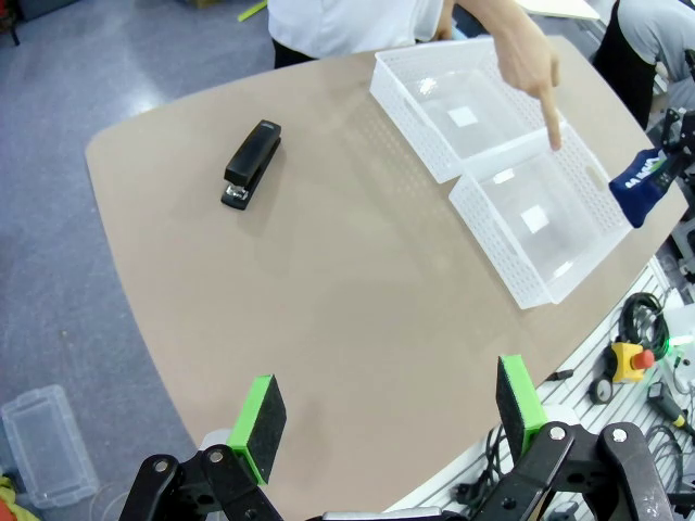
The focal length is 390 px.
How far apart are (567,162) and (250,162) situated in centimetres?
54.5

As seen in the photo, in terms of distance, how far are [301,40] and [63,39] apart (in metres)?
1.97

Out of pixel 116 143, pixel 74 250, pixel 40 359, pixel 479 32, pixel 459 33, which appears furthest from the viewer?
pixel 479 32

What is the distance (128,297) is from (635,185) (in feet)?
2.08

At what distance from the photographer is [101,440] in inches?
40.92

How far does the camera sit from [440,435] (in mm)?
430

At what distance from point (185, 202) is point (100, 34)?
6.772ft

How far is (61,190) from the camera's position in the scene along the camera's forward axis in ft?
4.24

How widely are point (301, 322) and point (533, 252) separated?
36.5cm

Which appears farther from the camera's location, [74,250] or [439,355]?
[74,250]

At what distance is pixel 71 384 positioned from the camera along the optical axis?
1073 mm

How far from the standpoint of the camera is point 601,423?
0.64 m

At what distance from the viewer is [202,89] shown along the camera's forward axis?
1.61 meters

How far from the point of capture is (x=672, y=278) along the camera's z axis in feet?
5.88

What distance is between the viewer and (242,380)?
1.315 feet

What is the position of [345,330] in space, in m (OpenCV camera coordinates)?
(-0.003, 0.073, 0.448)

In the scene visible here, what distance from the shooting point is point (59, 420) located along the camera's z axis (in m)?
1.01

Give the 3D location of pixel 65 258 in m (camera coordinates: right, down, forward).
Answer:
(-1.062, -0.029, 1.214)

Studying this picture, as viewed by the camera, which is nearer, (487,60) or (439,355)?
(439,355)

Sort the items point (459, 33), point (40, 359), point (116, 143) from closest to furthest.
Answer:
point (116, 143) → point (40, 359) → point (459, 33)

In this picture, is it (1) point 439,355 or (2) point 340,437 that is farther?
(1) point 439,355

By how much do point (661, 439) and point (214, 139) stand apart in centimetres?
110.9

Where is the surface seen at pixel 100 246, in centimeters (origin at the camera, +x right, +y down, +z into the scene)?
(-92.3, -7.3, 126.6)
